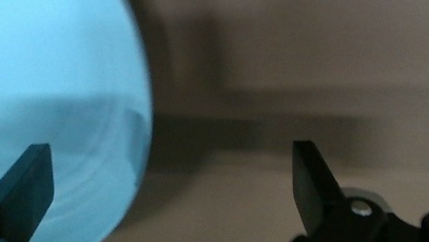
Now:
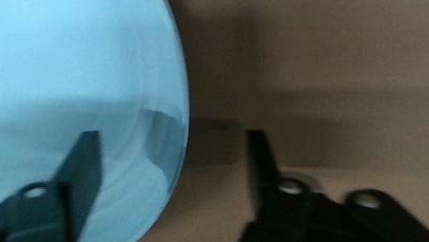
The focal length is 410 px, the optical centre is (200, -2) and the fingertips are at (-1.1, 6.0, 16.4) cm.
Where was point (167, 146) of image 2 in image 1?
[135, 144]
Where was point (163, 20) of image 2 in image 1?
[128, 25]
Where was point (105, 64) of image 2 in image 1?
[75, 67]
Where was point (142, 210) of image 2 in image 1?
[112, 208]
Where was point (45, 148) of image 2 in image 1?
[18, 147]
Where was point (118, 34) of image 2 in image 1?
[86, 37]
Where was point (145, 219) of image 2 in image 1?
[113, 217]
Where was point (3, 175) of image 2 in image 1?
out of view
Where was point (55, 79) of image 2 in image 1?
[26, 81]
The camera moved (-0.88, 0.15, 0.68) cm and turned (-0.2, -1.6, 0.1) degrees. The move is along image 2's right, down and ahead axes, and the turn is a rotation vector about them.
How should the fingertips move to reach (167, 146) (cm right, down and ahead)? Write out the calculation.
Match in image 1: (135, 144)
Lens distortion: small
Corrected for the turn = (135, 144) rotated by (0.2, 1.6, -0.1) degrees = (147, 142)
Shift in x = 147 − 167 = -20 px
Pixels from centre = 147 − 200 = -53 px
Depth = (focal length × move right − pixels from centre × move ahead) ÷ shift = (410 × (-0.88) − (-53) × 0.68) ÷ (-20) = (-360.8 − (-36.04)) ÷ (-20) = -324.76 ÷ (-20) = 16.2 cm
Right of the camera = (x − centre x) × depth ÷ focal length = (167 − 200) × 16.2 ÷ 410 = -1.3 cm
Down from the camera = (y − centre y) × depth ÷ focal length = (146 − (-2)) × 16.2 ÷ 410 = 5.8 cm
From the fingertips = (right, down, depth) − fingertips = (-1.3, 5.8, 16.2) − (-1.1, 6.0, 16.4) = (-0.2, -0.2, -0.2) cm
Between the fingers? yes
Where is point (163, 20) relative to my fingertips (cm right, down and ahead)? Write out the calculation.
Match in image 1: (128, 25)
Lens distortion: small
Corrected for the turn = (128, 25) rotated by (0.2, 1.6, -0.1) degrees = (140, 24)
Shift in x = 140 − 163 = -23 px
Pixels from centre = 140 − 200 = -60 px
Depth = (focal length × move right − pixels from centre × move ahead) ÷ shift = (410 × (-0.88) − (-60) × 0.68) ÷ (-23) = (-360.8 − (-40.8)) ÷ (-23) = -320 ÷ (-23) = 13.9 cm
Right of the camera = (x − centre x) × depth ÷ focal length = (163 − 200) × 13.9 ÷ 410 = -1.3 cm
Down from the camera = (y − centre y) × depth ÷ focal length = (20 − (-2)) × 13.9 ÷ 410 = 0.7 cm
From the fingertips = (right, down, depth) − fingertips = (-1.3, 0.7, 13.9) − (-1.1, 6.0, 16.4) = (-0.2, -5.3, -2.5) cm
Between the fingers? no
